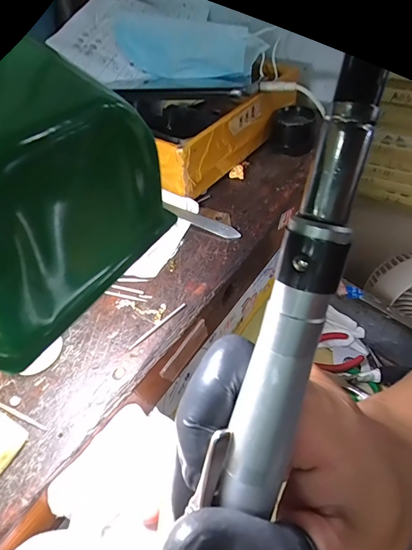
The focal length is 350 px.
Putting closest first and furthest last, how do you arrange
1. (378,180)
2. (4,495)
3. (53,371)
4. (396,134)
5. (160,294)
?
(4,495), (53,371), (160,294), (396,134), (378,180)

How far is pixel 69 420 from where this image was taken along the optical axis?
185mm

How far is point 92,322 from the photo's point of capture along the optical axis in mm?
225

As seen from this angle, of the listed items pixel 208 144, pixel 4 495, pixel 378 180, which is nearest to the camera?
pixel 4 495

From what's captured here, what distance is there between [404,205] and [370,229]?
0.095 meters

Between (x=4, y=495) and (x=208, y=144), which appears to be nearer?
(x=4, y=495)

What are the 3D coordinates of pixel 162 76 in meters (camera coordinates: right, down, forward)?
(-0.045, -0.204, 0.360)

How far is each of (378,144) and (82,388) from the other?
21.93 inches

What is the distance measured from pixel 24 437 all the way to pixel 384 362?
437 mm

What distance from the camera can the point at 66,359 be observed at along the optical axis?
208 millimetres

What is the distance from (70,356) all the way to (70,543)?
0.298ft

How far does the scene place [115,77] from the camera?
0.375m

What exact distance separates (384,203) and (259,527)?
62.6 cm

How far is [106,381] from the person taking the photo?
19.8cm

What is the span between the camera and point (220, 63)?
320 mm

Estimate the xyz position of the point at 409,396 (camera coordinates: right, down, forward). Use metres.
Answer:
(0.126, 0.075, 0.216)

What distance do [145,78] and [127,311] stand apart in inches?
11.07

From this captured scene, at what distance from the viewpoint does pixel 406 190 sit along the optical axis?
22.60 inches

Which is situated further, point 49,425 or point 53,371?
point 53,371

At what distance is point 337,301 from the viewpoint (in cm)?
44.9

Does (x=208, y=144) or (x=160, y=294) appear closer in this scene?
(x=160, y=294)

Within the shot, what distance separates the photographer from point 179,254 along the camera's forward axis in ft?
0.843

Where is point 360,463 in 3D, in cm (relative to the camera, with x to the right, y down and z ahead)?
(5.1, 6.3, 11.6)
